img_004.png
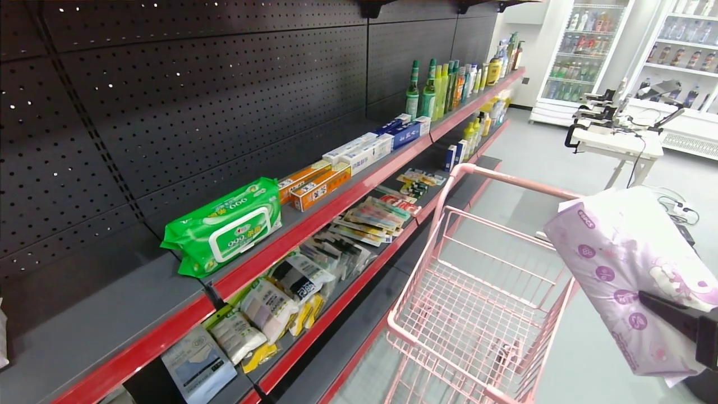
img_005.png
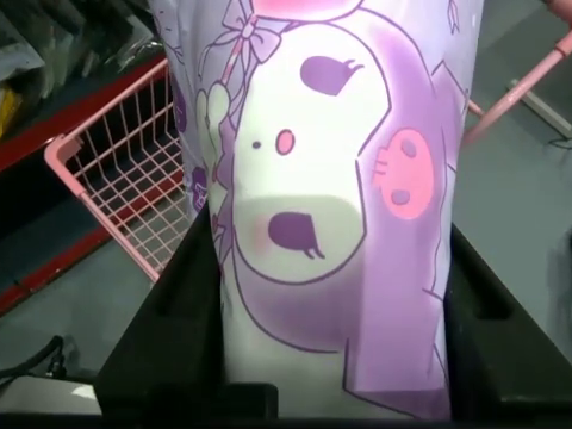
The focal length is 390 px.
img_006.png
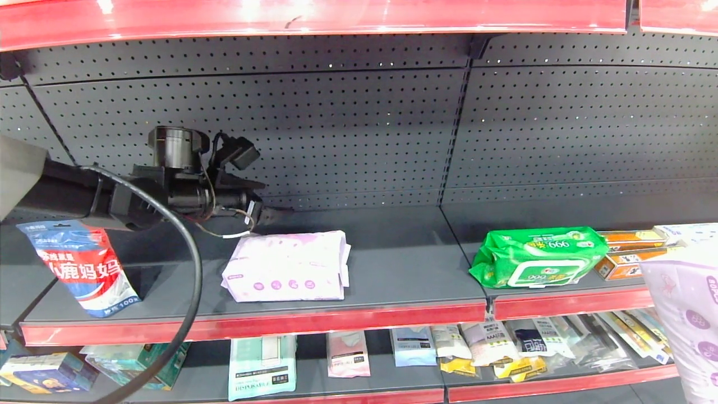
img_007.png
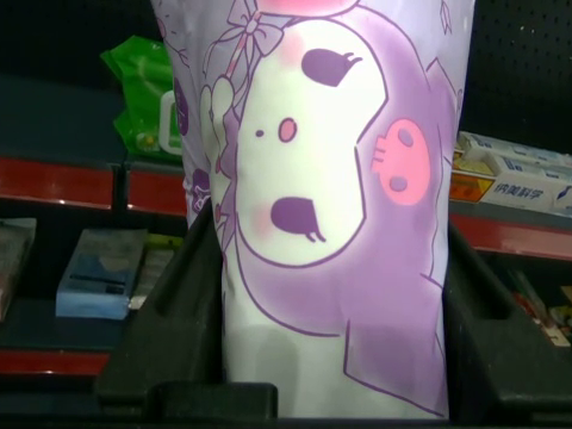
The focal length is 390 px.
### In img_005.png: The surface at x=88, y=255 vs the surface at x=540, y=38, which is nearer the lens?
The surface at x=88, y=255.

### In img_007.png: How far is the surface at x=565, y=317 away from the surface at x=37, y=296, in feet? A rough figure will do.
~4 ft.

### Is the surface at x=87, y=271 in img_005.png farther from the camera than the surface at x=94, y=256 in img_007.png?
Yes.

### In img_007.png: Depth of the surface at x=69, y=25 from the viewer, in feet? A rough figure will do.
~2 ft.

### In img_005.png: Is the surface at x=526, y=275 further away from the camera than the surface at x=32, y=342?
Yes.

